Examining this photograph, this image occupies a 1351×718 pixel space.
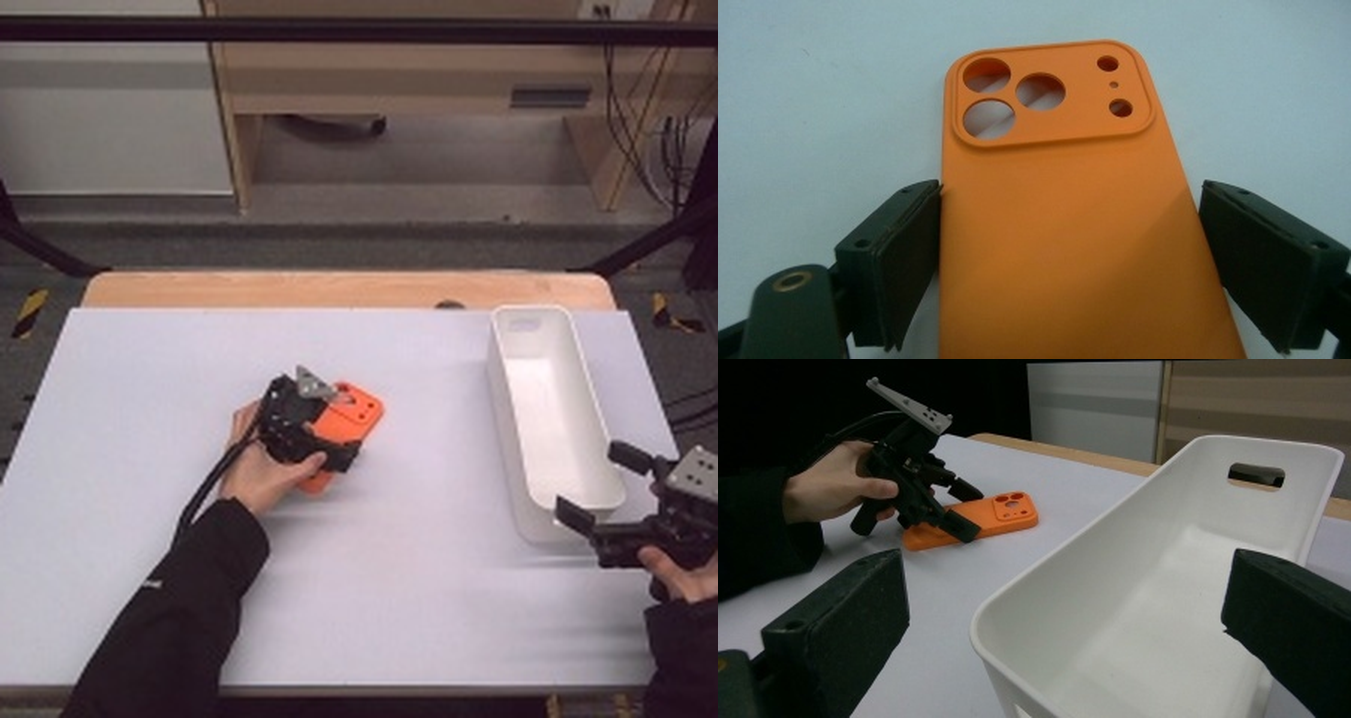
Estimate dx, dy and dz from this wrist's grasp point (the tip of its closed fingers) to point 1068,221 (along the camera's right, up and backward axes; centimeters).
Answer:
(-0.1, -0.3, 3.0)

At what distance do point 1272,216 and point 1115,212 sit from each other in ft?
0.110

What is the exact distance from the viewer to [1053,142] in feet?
0.304

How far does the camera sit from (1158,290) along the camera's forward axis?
7.7 cm

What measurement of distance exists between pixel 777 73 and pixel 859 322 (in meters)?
0.127

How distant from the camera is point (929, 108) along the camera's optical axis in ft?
0.415

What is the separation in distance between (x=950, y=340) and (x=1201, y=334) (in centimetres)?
5.7

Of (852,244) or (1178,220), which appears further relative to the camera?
(1178,220)

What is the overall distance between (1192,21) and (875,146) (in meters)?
0.145

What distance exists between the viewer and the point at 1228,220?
0.076 metres

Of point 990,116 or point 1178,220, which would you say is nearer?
point 1178,220

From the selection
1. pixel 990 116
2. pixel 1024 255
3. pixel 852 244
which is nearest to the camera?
pixel 852 244

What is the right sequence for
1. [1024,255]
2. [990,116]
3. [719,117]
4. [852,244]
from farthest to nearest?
[719,117] > [990,116] > [1024,255] > [852,244]

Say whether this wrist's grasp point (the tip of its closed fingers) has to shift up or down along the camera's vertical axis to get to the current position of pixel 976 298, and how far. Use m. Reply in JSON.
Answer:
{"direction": "down", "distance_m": 0.021}

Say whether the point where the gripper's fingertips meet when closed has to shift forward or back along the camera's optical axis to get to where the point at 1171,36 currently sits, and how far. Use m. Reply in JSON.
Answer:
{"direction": "forward", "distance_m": 0.028}

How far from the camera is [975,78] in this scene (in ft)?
0.356

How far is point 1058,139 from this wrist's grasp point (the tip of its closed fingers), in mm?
29

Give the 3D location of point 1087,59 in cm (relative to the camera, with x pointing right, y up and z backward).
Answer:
(1.7, 3.9, -10.6)

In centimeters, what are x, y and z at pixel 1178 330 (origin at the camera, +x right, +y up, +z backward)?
(3.3, -3.5, -7.3)

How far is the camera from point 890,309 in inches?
2.45

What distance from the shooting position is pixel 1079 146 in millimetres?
93

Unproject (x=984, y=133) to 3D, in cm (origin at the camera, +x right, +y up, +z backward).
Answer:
(-1.6, 1.5, -10.3)

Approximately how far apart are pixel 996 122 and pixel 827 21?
11.0 centimetres

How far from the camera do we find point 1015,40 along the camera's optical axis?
0.142 metres

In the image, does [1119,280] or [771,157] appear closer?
[1119,280]

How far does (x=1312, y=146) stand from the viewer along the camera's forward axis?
4.58 inches

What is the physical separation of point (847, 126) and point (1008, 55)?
0.224 ft
